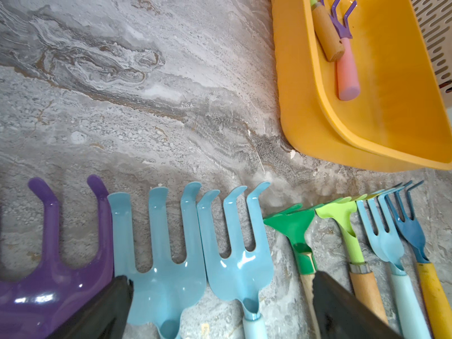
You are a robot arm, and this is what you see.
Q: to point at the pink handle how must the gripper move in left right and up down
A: right 18.0cm, up 8.9cm
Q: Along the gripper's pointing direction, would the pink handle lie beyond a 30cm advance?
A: no
